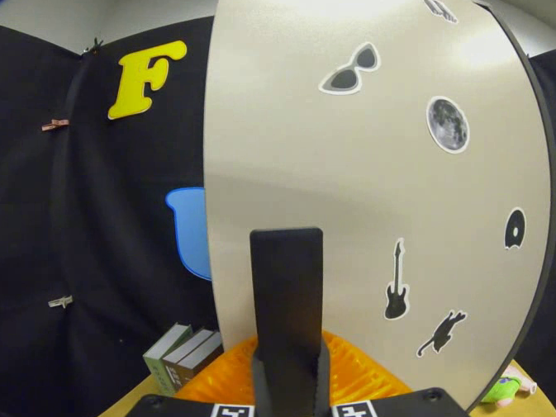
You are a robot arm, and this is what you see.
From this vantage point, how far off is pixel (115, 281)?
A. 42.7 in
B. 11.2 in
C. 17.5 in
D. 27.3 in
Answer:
D
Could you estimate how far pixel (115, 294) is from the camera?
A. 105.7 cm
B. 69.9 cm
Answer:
B
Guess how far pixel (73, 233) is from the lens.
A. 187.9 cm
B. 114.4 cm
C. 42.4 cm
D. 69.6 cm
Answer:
D
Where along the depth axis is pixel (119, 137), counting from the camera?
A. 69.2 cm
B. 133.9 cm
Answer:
A
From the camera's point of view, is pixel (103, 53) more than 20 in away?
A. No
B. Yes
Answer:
B
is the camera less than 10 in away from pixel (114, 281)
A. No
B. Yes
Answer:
A
